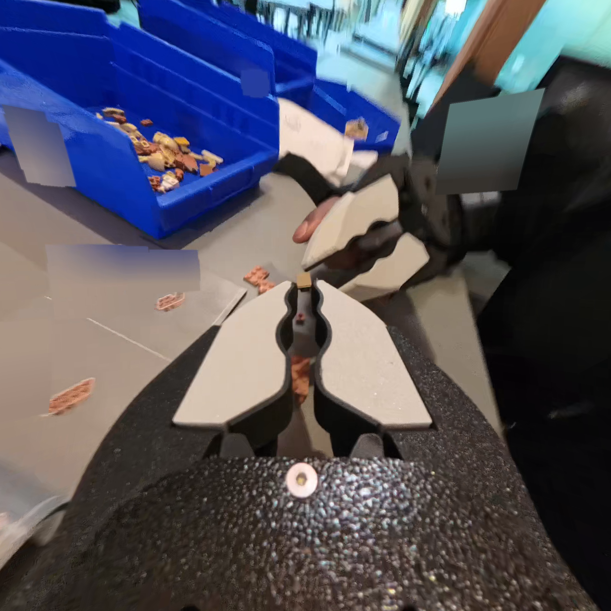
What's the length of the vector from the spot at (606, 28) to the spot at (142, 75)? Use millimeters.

4547 millimeters

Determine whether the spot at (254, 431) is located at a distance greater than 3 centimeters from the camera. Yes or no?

yes

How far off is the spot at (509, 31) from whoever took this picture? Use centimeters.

106.9 centimeters

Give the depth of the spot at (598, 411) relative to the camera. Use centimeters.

19.5 centimeters

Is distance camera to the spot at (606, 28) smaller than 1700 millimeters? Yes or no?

no

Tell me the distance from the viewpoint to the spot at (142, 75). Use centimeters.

35.8 centimeters

